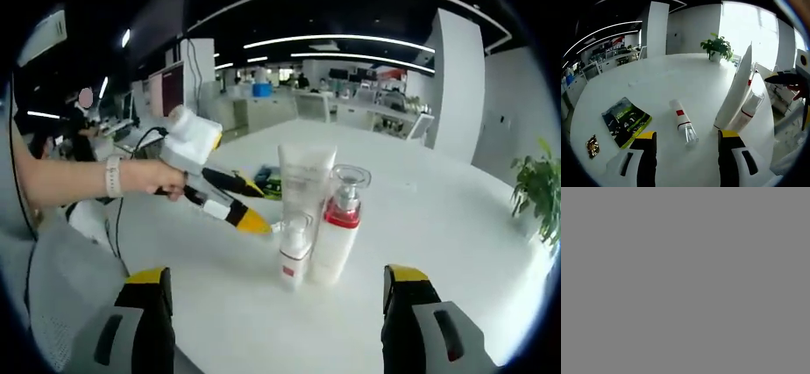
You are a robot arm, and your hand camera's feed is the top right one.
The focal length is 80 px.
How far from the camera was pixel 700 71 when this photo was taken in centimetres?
51.3

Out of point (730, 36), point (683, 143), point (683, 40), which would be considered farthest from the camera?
point (683, 40)

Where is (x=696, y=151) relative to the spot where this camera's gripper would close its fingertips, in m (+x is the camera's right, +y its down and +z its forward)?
(0.020, 0.063, 0.008)

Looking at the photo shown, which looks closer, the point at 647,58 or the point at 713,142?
the point at 713,142

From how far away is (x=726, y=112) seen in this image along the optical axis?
0.389ft

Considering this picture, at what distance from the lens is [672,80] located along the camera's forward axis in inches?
14.58

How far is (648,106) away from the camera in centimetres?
22.2

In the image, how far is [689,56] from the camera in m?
0.986

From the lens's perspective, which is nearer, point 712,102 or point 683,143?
point 683,143

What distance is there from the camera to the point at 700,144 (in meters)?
0.146

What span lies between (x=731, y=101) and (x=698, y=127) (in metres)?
0.108

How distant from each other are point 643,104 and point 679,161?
7.35 inches

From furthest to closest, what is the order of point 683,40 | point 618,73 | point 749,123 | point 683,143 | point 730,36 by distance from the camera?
point 683,40 > point 730,36 > point 618,73 > point 749,123 > point 683,143

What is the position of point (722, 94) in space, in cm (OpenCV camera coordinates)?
(14.1, 0.4, 30.6)

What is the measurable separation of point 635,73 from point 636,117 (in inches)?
14.36

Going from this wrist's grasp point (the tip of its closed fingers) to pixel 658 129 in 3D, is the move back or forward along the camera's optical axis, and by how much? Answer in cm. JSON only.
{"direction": "forward", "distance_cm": 4.1}

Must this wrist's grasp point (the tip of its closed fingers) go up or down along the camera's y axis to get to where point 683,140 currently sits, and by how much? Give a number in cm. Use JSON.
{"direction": "down", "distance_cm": 4.7}

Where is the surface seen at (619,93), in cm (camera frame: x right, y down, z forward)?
(-27.6, 0.1, 25.3)

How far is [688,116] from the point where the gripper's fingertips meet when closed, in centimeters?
8.4

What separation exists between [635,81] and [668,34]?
11.568ft

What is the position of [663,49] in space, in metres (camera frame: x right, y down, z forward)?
(-0.840, -1.552, 2.493)

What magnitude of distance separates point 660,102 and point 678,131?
0.109 meters

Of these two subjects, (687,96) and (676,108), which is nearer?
(676,108)

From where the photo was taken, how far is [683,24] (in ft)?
7.425

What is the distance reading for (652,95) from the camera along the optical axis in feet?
0.874

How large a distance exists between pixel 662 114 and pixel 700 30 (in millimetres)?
2831

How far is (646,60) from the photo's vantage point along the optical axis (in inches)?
28.81
